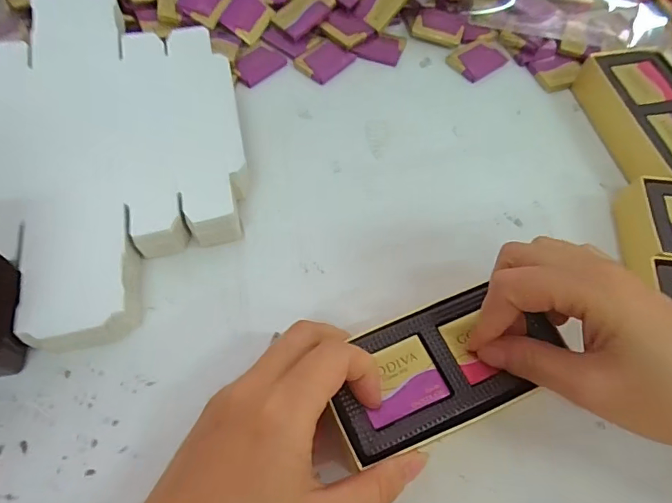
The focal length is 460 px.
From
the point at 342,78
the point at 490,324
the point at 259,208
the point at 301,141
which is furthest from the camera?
the point at 342,78

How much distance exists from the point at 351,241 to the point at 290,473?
0.498 ft

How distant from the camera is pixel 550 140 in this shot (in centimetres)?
32.7

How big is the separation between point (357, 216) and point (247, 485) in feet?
0.580

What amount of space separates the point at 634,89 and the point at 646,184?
8.5cm

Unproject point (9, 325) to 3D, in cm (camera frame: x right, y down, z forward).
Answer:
(-15.8, 3.6, 22.4)

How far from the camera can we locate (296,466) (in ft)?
0.547

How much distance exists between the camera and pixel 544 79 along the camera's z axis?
1.179 ft

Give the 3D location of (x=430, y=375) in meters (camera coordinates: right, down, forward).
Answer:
(0.043, 0.057, 0.214)

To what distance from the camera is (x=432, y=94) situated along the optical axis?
34.7 centimetres

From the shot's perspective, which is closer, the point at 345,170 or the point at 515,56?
the point at 345,170

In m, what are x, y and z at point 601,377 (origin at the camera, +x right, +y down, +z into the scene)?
(0.101, 0.048, 0.176)

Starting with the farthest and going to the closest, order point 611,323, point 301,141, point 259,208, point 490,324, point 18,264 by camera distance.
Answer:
point 301,141 > point 259,208 > point 18,264 > point 490,324 > point 611,323

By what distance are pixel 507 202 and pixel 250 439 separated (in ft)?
0.726

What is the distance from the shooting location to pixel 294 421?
16.6 cm

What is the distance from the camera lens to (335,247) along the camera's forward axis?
285 mm

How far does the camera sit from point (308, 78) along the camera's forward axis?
352mm

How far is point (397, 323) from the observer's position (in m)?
0.228

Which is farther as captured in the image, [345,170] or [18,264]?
[345,170]

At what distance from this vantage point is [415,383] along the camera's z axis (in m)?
0.212

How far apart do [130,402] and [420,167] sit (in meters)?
0.224

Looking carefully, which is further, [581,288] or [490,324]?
[490,324]

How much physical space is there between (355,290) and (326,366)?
3.67 inches
